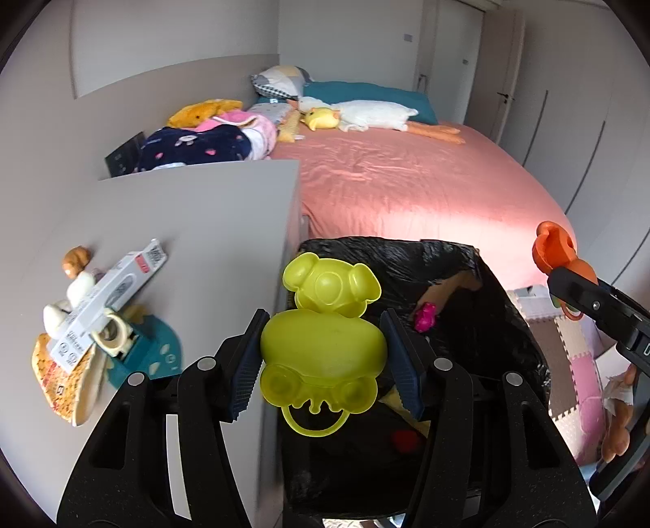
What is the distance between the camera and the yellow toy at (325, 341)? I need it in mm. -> 91 millimetres
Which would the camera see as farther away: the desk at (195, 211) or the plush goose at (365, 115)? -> The plush goose
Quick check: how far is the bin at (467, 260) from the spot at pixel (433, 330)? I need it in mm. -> 194 millimetres
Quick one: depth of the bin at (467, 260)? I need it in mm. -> 377 millimetres
